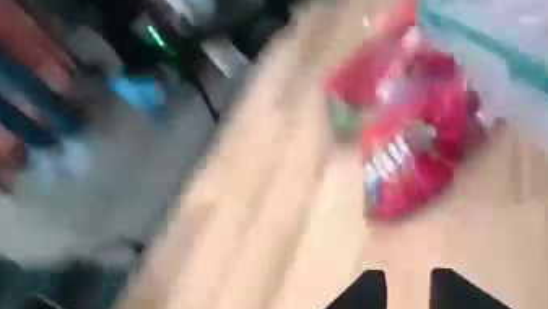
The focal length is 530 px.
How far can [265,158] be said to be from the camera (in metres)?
0.405

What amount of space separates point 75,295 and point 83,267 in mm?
26

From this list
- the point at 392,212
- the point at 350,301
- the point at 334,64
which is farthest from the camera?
the point at 334,64

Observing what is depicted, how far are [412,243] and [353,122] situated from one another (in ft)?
0.409

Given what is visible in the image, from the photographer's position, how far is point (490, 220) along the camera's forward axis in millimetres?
229

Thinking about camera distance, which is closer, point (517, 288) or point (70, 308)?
point (517, 288)

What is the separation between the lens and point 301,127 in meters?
0.406

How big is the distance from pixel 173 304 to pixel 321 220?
4.30 inches

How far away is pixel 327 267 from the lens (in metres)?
0.273

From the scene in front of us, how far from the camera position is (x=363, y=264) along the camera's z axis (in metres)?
0.259

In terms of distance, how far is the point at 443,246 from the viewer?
0.772ft

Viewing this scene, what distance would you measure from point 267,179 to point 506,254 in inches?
7.84

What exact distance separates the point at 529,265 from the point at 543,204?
0.111 feet

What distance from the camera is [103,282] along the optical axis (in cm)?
38.0

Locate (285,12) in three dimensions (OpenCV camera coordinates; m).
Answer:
(0.015, -0.157, 0.603)

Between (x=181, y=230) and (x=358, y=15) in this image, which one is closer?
(x=181, y=230)

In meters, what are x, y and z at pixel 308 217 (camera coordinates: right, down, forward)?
(0.021, 0.038, 0.316)

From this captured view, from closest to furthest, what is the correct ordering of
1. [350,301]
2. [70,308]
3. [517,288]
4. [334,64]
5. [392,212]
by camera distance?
[350,301]
[517,288]
[392,212]
[70,308]
[334,64]

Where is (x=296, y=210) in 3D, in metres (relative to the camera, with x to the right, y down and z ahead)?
(0.015, 0.035, 0.329)

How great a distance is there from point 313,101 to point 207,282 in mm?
171

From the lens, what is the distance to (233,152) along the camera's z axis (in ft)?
1.460

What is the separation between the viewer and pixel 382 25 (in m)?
0.422

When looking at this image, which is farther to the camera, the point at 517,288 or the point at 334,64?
the point at 334,64
